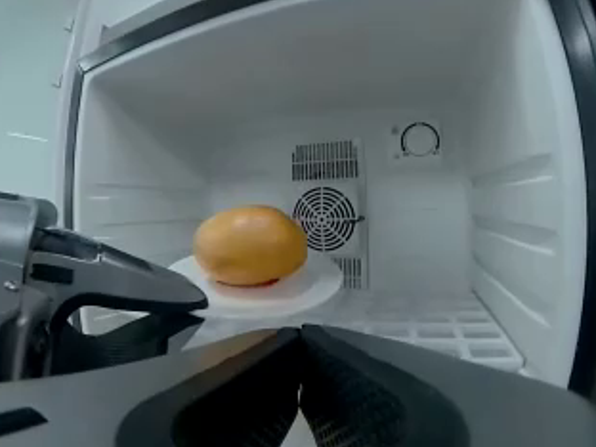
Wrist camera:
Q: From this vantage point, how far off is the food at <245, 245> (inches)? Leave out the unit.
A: 7.9
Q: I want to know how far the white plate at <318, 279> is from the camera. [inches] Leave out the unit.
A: 9.2
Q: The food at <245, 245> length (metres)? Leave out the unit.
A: 0.084
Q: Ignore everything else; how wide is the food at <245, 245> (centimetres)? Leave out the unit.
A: 5.8
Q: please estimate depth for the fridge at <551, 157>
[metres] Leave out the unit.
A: 0.126
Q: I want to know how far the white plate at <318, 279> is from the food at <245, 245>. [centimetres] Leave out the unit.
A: 7.1
